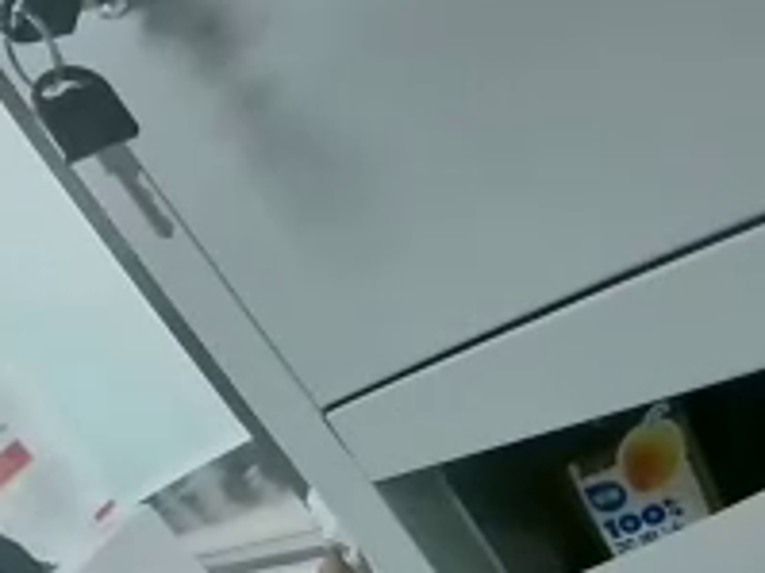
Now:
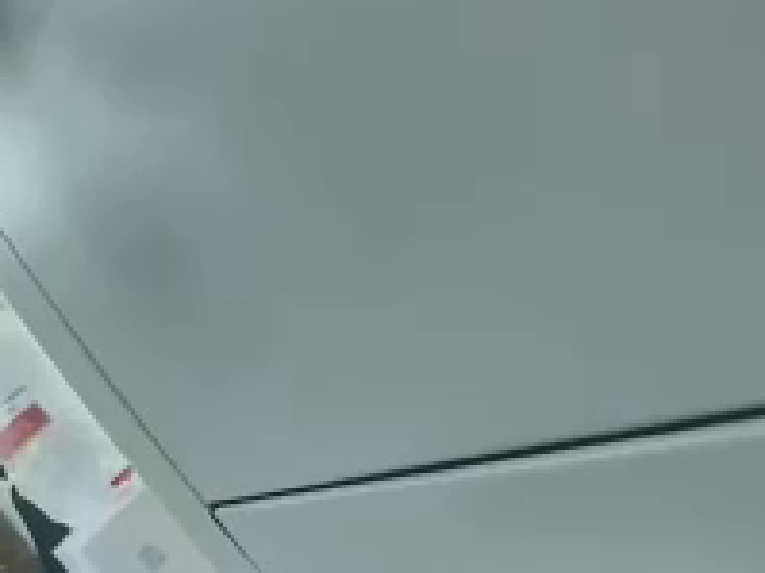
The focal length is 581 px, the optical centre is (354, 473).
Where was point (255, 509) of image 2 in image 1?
[366, 402]
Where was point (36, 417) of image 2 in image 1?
[18, 455]
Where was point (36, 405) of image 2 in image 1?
[18, 443]
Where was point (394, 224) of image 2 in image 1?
[521, 153]
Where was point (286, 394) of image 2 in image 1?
[424, 281]
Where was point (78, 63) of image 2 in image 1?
[288, 56]
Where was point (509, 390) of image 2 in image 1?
[588, 246]
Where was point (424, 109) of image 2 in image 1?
[545, 89]
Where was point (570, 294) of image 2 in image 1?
[623, 182]
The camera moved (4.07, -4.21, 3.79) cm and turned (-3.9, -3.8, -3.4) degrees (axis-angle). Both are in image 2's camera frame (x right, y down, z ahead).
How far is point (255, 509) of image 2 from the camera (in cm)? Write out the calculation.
Match in image 1: (366, 402)
Lens distortion: small
With the camera's turn undone = (366, 402) rotated by (3.9, 3.8, 3.4) degrees = (410, 363)
Disparity in x = 410 − 255 = 155 px
Pixels from centre = 410 − 354 = 56 px
Depth = (focal length × move right − pixels from centre × move ahead) / disparity = (581 × 4.07 − 56 × 3.79) / 155 = (2364.67 − 212.24) / 155 = 2152.43 / 155 = 13.9 cm
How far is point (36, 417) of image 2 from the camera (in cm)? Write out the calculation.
Match in image 1: (18, 455)
Lens distortion: too large to triangulate
Depth ≈ 121.0 cm
